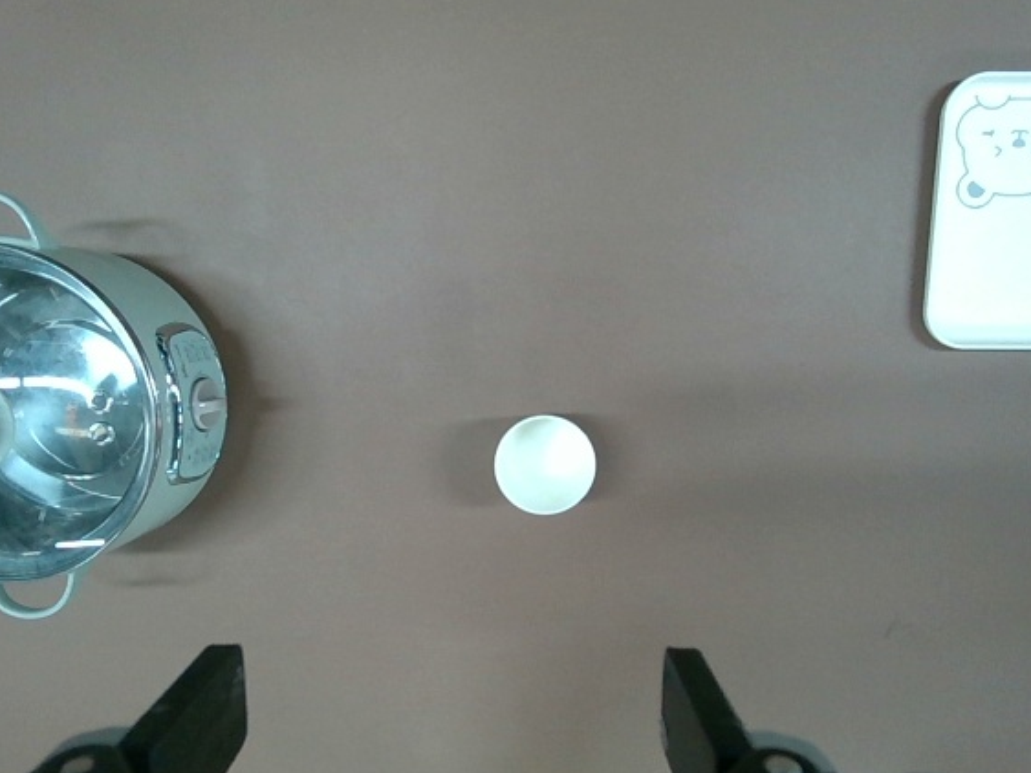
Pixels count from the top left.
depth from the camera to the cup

23.1 inches

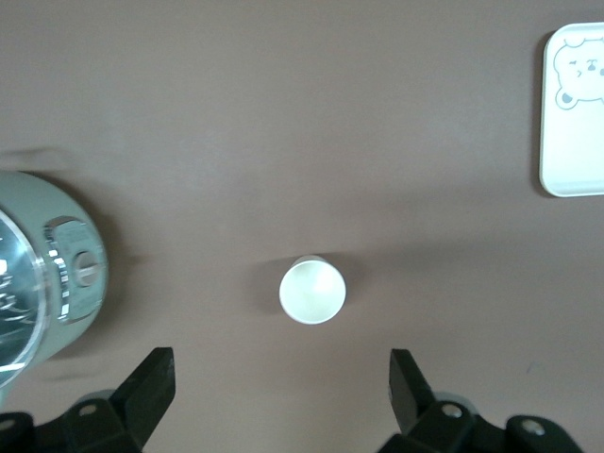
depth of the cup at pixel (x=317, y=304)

17.9 inches

